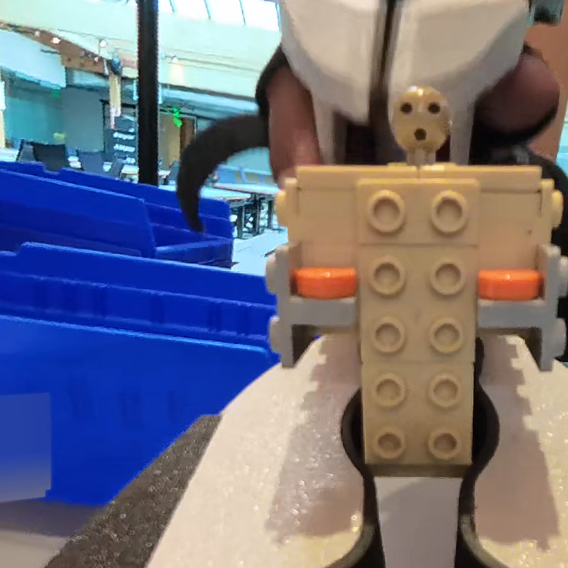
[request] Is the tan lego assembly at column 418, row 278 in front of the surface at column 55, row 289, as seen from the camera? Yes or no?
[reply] yes
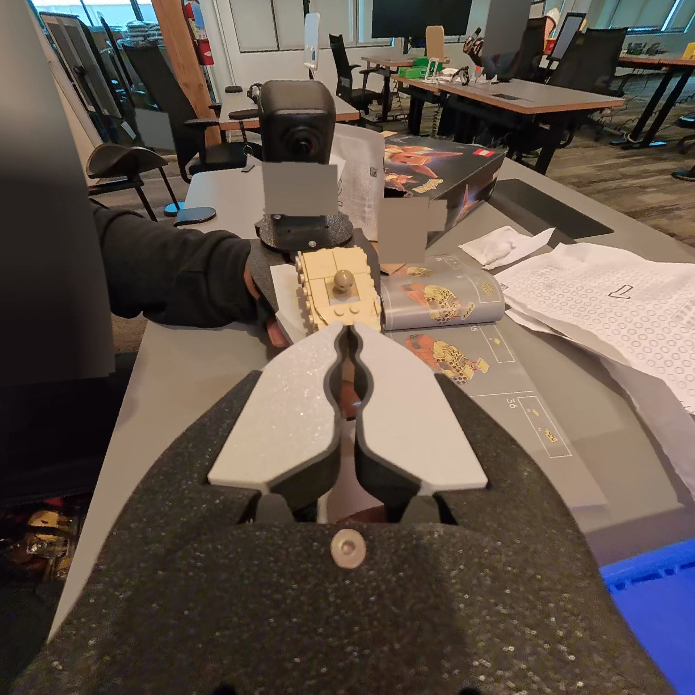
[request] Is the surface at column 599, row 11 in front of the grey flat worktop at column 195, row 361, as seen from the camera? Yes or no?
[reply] no
